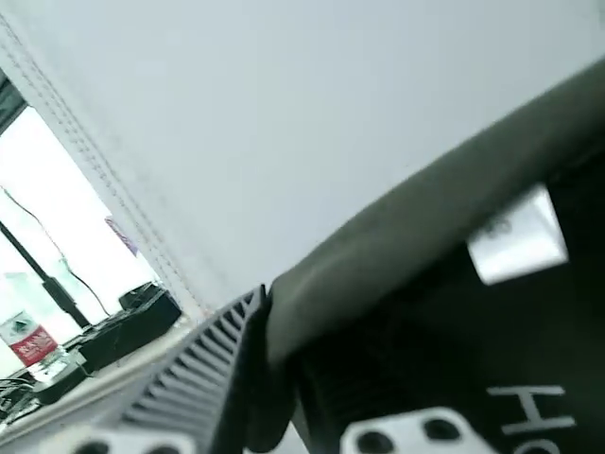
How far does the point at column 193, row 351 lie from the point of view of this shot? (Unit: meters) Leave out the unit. 0.100
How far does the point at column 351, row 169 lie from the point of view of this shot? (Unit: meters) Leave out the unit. 0.525
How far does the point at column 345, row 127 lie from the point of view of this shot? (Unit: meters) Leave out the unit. 0.513
